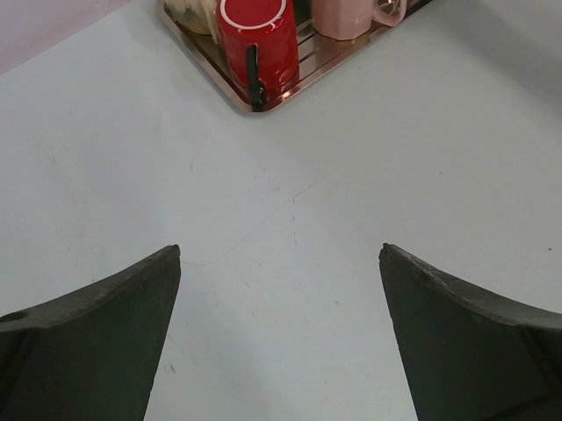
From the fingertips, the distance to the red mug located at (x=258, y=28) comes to 29 centimetres.
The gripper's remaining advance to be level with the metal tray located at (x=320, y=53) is 35 centimetres.
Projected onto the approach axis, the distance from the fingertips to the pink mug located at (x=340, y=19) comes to 36 centimetres.
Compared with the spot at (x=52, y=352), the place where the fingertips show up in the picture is higher.
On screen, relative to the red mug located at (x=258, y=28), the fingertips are lower.
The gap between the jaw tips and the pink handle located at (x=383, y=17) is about 39 centimetres.
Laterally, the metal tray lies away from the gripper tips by 5 centimetres to the right.
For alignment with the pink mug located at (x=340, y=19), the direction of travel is right.
